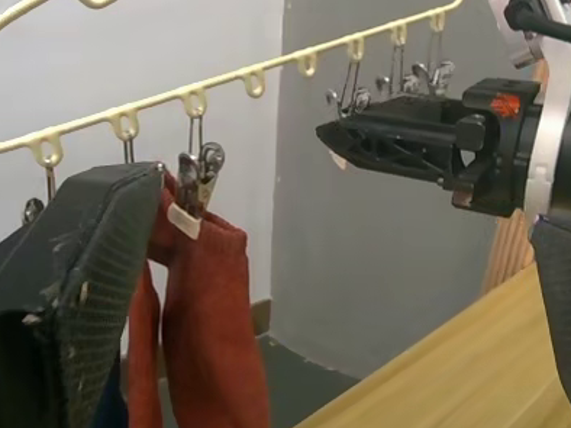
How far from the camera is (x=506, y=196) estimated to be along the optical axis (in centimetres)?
24.8

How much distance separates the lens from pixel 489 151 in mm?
246

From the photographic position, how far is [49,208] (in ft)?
0.25

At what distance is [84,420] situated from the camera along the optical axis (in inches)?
2.99

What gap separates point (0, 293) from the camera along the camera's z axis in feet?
0.21

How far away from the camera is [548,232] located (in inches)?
4.04

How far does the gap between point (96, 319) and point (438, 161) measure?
20.5 cm

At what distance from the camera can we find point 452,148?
0.25 metres

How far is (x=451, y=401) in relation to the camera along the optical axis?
0.46m

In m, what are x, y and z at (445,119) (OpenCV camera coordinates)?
(0.075, -0.044, 0.264)

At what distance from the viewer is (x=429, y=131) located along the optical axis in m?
0.26

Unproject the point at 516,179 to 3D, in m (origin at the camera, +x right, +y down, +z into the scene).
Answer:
(0.101, -0.015, 0.244)

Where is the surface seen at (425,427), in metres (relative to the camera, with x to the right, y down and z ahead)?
(0.106, 0.161, 0.436)
